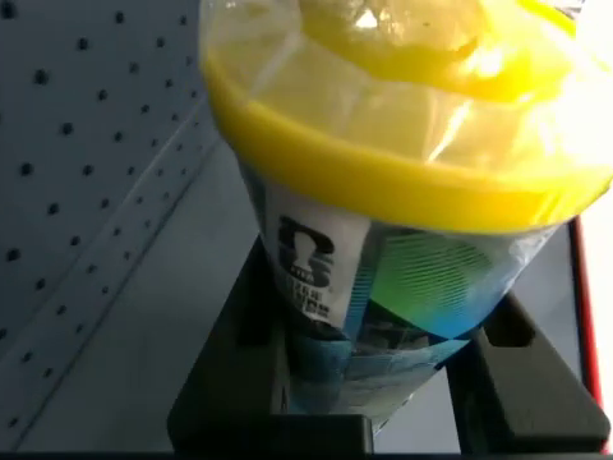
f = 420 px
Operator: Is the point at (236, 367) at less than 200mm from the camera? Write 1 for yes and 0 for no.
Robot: 1
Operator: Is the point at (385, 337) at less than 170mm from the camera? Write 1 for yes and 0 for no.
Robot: 1
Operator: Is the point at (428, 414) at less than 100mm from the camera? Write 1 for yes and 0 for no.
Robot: 0
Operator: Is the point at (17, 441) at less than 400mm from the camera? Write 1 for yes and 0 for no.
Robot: 1
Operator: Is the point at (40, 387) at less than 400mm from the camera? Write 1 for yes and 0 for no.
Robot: 1
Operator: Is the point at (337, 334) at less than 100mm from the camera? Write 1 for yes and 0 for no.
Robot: 1
